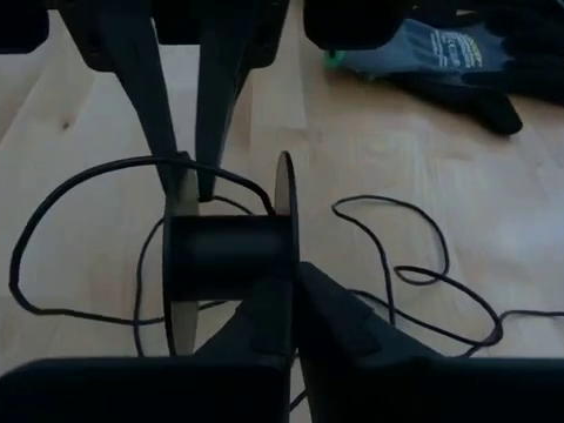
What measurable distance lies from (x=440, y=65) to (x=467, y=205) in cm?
13.9

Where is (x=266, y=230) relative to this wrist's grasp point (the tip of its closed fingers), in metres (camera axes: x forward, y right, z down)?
(0.012, -0.008, -0.013)

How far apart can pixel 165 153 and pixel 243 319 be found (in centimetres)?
6.8

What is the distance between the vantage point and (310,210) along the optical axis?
0.817ft

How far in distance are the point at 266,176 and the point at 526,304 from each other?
175 mm

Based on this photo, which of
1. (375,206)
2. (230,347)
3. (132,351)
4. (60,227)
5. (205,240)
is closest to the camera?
(230,347)

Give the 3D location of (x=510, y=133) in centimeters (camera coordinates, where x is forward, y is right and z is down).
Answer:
(31.8, 18.3, -6.3)

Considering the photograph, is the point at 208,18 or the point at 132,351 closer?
the point at 208,18

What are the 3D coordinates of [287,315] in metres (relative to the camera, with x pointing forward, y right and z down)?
(0.072, 0.001, 0.020)

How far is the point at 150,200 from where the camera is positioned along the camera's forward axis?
237 mm

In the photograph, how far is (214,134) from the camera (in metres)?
0.119

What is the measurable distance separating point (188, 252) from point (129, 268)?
11.1 centimetres

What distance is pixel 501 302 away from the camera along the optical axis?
22.8cm

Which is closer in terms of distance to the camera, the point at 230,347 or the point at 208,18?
the point at 230,347

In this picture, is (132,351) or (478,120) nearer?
(132,351)

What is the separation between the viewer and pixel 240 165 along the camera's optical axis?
0.266 metres

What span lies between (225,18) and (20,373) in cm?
11.8

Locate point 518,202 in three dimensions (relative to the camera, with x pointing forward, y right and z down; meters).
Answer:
(0.279, 0.166, -0.006)

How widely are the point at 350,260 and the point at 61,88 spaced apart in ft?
0.846

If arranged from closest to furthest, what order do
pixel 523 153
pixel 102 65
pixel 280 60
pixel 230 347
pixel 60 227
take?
pixel 230 347, pixel 102 65, pixel 60 227, pixel 523 153, pixel 280 60

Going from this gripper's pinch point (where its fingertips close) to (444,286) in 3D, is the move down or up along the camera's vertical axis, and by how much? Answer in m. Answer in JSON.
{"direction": "down", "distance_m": 0.025}

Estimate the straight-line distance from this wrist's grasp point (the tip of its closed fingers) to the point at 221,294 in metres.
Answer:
0.025

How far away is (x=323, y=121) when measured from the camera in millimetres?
305

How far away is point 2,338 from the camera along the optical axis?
0.576 feet

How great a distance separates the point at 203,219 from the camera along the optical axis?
123mm

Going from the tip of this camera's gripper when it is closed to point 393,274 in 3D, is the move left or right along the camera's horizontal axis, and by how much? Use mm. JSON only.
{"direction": "right", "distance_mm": 62}

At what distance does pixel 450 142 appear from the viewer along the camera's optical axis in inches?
12.17
